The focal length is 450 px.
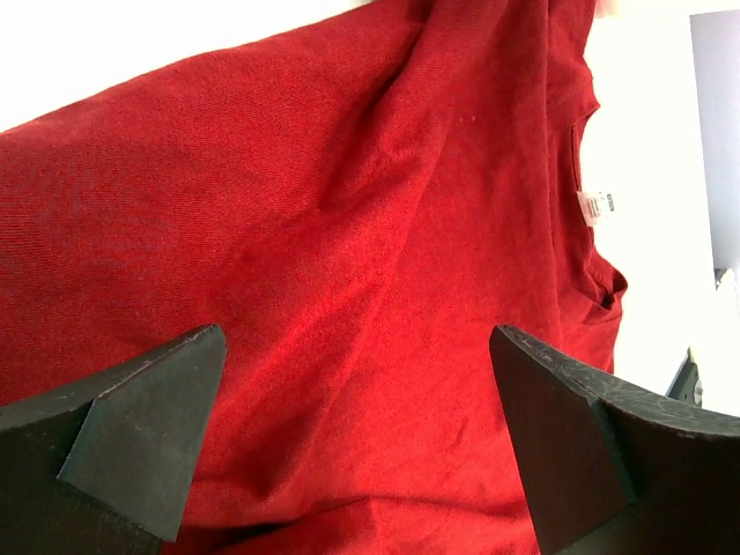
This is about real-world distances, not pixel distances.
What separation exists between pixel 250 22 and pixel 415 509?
218mm

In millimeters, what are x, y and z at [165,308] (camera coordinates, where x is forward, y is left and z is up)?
(137, 63, -7)

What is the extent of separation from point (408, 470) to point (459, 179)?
0.15 metres

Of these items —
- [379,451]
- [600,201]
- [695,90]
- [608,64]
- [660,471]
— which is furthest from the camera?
[695,90]

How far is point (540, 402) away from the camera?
108 mm

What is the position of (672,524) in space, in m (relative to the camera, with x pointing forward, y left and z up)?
(0.064, -0.043, -0.034)

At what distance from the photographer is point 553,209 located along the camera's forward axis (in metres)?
0.30

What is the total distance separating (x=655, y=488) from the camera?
64 mm

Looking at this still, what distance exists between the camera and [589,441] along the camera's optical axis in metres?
0.08

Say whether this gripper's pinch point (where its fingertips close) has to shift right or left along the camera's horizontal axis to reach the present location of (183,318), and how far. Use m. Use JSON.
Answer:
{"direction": "left", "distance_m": 0.054}

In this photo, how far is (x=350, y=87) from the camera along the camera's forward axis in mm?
176

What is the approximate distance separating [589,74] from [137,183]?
28.7cm

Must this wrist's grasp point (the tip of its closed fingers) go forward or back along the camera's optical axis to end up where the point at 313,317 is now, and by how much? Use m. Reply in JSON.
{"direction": "forward", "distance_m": 0.022}

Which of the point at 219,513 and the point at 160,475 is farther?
the point at 219,513

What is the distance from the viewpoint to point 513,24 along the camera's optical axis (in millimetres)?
233

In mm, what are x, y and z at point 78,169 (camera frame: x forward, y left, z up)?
(116, 77, 30)

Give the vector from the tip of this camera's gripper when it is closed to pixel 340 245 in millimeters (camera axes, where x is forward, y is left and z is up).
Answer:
(21, 7, 31)

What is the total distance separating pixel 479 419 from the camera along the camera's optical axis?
257 millimetres

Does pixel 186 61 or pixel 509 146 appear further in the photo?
pixel 509 146

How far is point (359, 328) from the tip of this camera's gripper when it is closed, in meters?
0.04

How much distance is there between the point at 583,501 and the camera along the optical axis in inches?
3.41

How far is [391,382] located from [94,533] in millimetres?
142

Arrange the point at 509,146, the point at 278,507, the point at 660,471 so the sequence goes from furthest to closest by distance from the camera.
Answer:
the point at 509,146, the point at 278,507, the point at 660,471

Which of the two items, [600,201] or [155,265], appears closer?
[155,265]

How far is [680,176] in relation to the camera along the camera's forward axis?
48.5 centimetres

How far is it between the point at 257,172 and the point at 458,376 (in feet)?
0.50

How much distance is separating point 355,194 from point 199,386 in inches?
3.63
